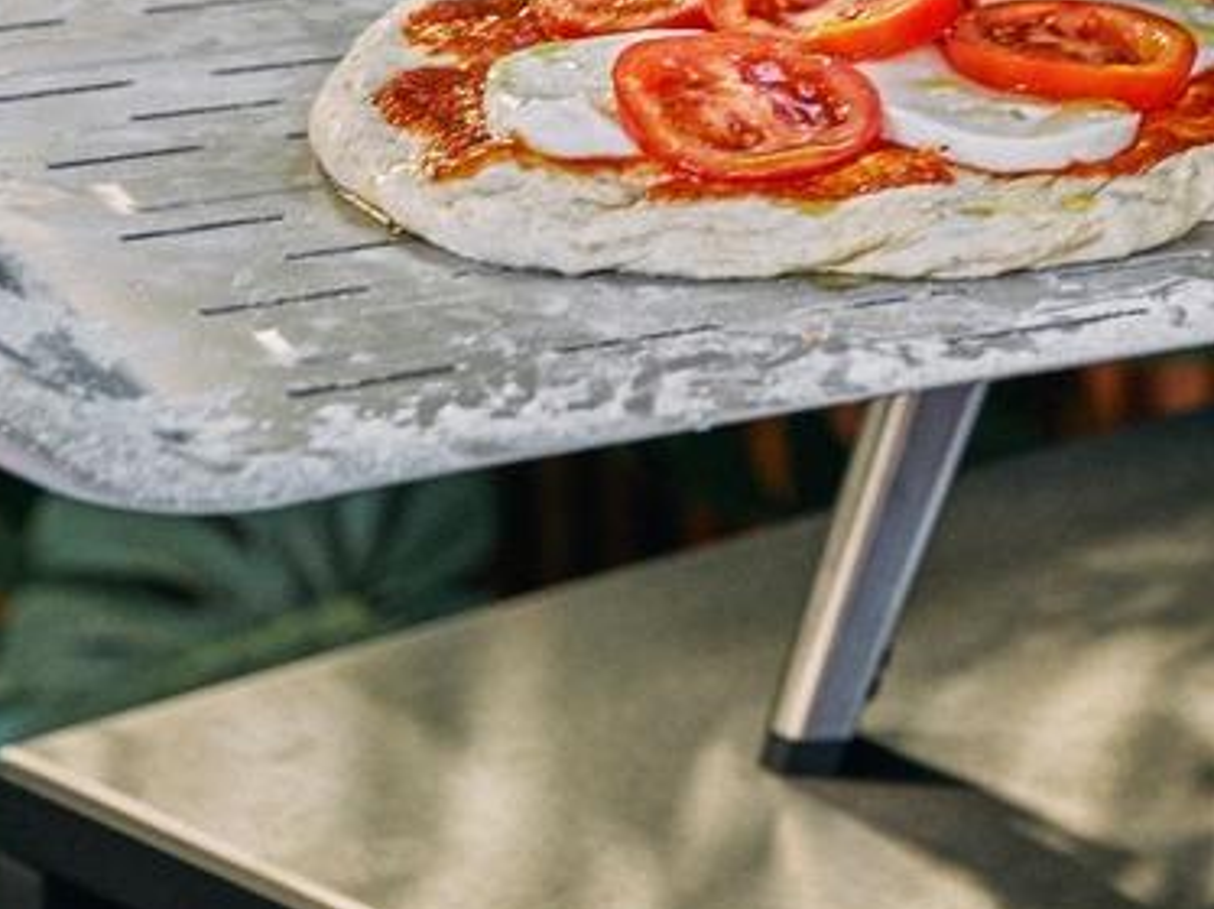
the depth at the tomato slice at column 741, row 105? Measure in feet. 5.8
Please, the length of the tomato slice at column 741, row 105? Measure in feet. 0.2
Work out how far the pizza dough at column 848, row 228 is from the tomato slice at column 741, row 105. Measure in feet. 0.3
